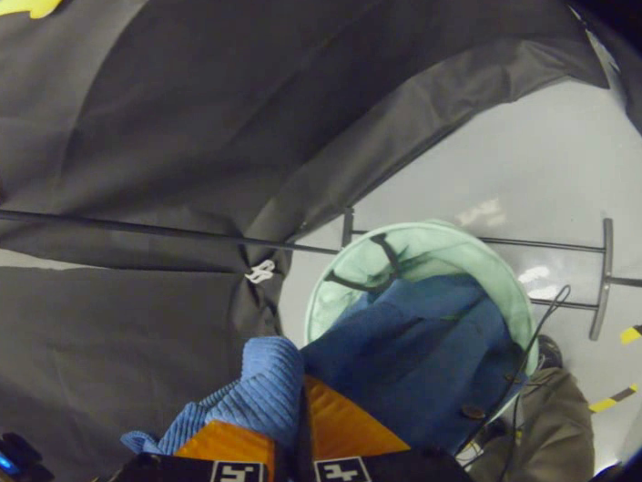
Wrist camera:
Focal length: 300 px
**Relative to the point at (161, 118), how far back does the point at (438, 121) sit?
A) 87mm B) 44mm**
A)

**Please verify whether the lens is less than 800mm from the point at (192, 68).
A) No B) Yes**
B)

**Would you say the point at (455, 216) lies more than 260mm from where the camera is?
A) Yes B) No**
A)

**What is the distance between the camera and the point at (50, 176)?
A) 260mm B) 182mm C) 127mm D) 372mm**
D)

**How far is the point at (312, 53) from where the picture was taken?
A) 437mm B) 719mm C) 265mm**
A)

